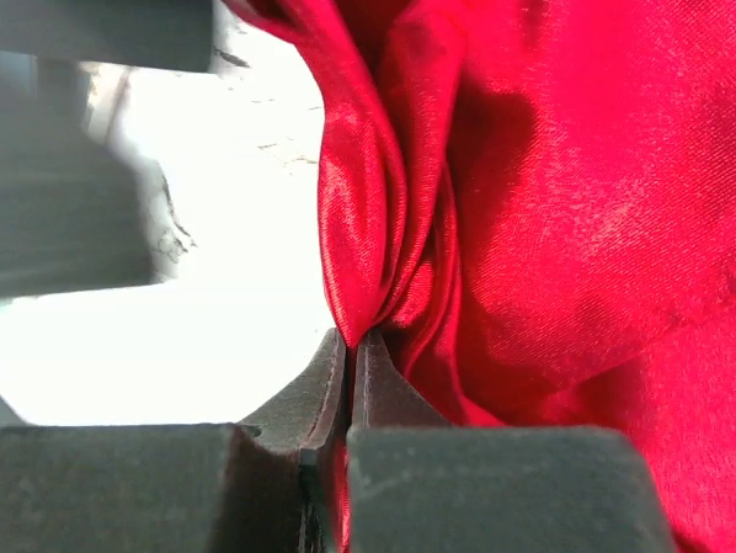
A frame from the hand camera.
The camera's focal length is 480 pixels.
Question: When you look at this photo, can you tell me which of the two, the spot at column 261, row 457 or the napkin seen at column 570, row 200, is positioned farther away from the camera that took it?
a: the spot at column 261, row 457
b: the napkin seen at column 570, row 200
Answer: b

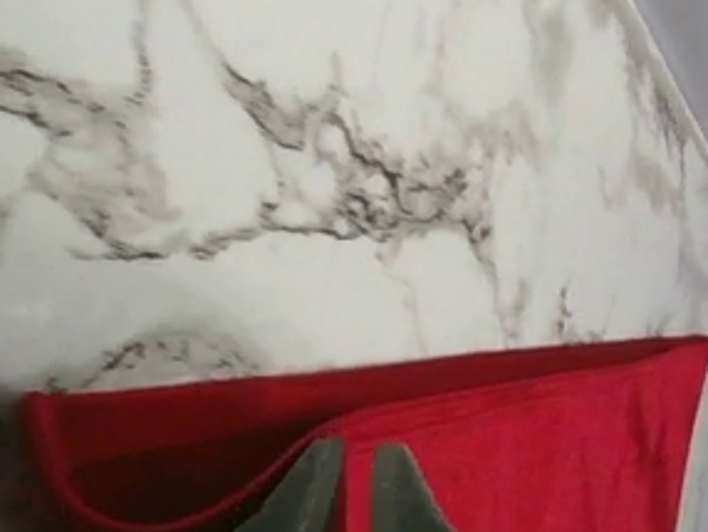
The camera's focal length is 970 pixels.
Question: When you look at this photo, can you tell me which of the two, the spot at column 677, row 525 or the napkin seen at column 518, row 478, is positioned farther away from the camera that took it?
a: the spot at column 677, row 525
b: the napkin seen at column 518, row 478
Answer: a

